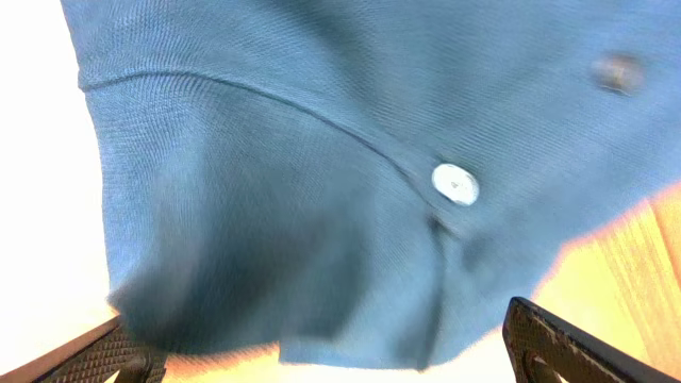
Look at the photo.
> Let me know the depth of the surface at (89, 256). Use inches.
Measured from the camera, the surface at (89, 256) is 6.8 inches away.
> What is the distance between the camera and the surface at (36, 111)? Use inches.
The distance between the lens and the surface at (36, 111) is 6.2 inches.
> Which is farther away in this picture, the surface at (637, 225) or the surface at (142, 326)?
From the camera's viewpoint, the farther of the surface at (637, 225) and the surface at (142, 326) is the surface at (637, 225).
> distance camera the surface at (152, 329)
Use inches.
Looking through the camera, the surface at (152, 329) is about 3.4 inches away.
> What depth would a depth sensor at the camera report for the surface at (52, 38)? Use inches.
The surface at (52, 38) lies at roughly 6.2 inches from the camera.
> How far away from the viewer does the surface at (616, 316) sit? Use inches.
The surface at (616, 316) sits 15.2 inches from the camera.
